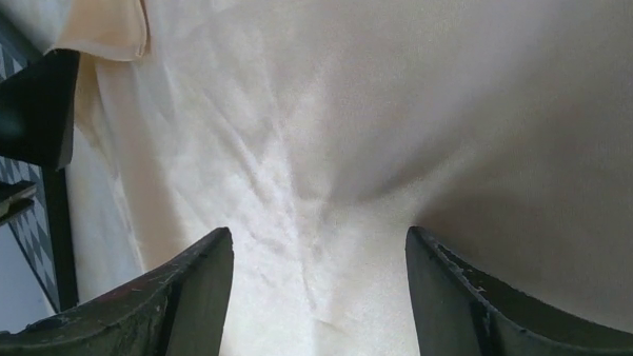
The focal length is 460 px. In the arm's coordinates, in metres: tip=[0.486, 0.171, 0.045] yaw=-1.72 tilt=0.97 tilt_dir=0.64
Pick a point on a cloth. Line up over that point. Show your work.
Cloth: at (491, 80)
Going straight down, the gripper lands at: (366, 219)
Offset right in the picture: about 0.044 m
Offset up in the picture: about 0.051 m
Picture right, in the arm's axes = (cos(yaw), sin(yaw)) = (cos(-1.72), sin(-1.72)) = (-0.149, -0.989)
Picture up, in the arm's axes = (-sin(yaw), cos(yaw)) = (0.989, -0.149)
Move = offset right * picture right + offset up * picture up = 0.044 * (-0.149, -0.989) + 0.051 * (0.989, -0.149) = (0.044, -0.051) m
Target = tip + move = (0.486, 0.171) + (0.044, -0.051) = (0.530, 0.120) m
Distance to move = sqrt(0.044^2 + (-0.051)^2) = 0.067 m
Lined up before moving (within 0.02 m)? 0.067 >= 0.02, so no
